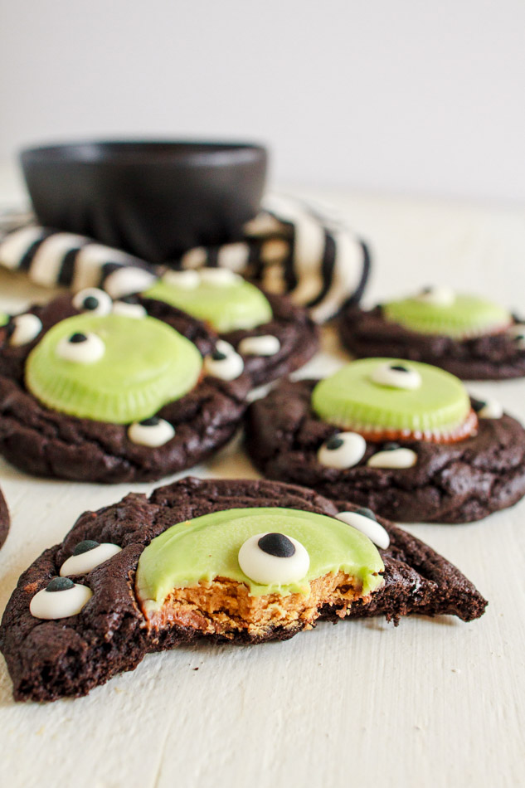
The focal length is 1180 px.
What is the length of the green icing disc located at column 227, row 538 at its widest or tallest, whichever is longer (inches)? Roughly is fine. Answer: Roughly 2 inches.
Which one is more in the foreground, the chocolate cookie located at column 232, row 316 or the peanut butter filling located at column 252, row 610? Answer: The closer one is the peanut butter filling.
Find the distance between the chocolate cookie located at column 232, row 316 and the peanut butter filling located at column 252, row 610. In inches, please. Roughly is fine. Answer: Roughly 5 inches.
